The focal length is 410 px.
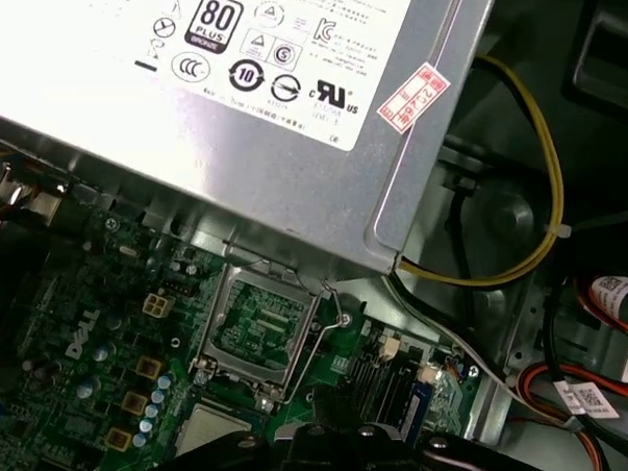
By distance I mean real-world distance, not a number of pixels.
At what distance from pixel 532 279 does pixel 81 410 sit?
0.248 meters

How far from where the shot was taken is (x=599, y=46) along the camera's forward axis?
92 mm

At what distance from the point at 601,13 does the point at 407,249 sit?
154mm

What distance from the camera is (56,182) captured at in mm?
207

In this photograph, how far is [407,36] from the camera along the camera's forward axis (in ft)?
0.277

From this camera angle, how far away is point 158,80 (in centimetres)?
8.1

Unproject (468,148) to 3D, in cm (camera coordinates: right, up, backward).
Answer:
(8.8, 4.9, -23.6)

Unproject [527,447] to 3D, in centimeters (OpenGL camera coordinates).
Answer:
(11.8, -11.7, -22.6)

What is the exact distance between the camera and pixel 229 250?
223 mm

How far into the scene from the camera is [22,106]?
80 mm

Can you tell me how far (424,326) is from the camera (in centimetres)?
22.2

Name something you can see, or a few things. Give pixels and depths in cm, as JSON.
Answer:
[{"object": "cpu", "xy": [211, 427], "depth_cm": 20.0}, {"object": "white label", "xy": [235, 47], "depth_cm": 8.3}]

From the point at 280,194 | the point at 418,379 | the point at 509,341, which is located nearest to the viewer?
the point at 280,194

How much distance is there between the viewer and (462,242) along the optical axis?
0.770 feet

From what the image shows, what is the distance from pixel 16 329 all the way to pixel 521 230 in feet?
0.915

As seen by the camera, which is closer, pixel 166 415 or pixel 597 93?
pixel 597 93

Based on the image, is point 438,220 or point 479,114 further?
point 438,220
